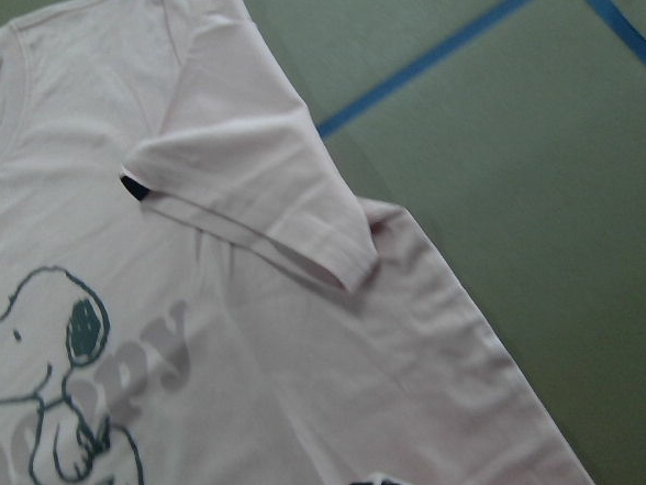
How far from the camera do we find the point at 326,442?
0.267 meters

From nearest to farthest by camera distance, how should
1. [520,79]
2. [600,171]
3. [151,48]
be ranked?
[600,171] → [520,79] → [151,48]

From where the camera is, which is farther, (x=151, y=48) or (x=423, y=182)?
(x=151, y=48)

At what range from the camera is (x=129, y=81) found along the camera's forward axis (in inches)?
14.02

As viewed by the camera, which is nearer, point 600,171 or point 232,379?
point 600,171

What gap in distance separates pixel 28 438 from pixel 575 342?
0.321 metres

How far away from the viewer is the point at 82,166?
35.1 cm

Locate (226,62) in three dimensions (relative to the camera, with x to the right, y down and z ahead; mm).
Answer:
(-62, -117, 330)

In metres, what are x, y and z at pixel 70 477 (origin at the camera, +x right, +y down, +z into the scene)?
(-0.149, 0.139, 0.302)

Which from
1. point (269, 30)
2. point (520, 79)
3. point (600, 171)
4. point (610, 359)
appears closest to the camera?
point (610, 359)

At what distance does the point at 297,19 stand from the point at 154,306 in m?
0.204

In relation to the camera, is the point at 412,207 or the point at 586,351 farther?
the point at 412,207

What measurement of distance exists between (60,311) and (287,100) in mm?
198

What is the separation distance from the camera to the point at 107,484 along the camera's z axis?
0.968 feet

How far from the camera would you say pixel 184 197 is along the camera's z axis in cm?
32.3

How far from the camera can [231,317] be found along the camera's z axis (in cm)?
29.7

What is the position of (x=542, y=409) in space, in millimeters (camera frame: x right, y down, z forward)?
(106, 81, 243)

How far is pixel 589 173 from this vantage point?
262mm

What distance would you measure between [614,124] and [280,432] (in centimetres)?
24.1

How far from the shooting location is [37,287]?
34.0 centimetres

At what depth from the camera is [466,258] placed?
0.884 ft

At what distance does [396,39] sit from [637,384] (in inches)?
9.02

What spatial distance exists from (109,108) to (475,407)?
0.995 feet
